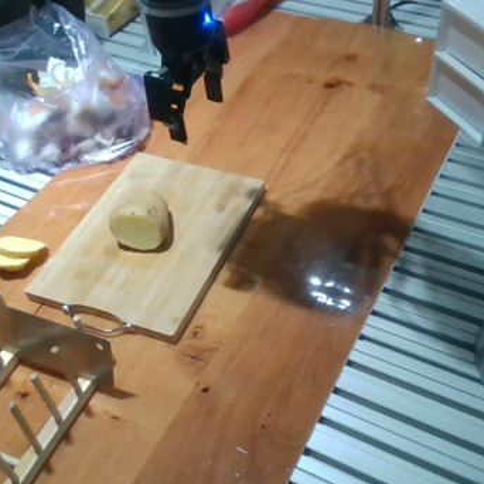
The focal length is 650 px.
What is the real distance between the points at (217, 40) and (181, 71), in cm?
8.2
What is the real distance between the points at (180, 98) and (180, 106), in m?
0.010
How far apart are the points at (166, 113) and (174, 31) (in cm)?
9.2
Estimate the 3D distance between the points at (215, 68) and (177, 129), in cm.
9.2
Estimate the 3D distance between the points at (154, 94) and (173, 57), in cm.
4.6
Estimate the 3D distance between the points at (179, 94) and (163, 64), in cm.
3.8
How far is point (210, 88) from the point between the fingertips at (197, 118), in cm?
4.6
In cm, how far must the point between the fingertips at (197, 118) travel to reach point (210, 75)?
5.7
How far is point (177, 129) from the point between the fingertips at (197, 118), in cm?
5.7
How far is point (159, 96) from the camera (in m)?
0.738
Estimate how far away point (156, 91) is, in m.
0.736
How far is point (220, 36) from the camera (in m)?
0.803
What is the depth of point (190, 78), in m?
0.762
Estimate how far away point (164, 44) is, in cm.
72.4
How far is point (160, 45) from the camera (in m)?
0.729
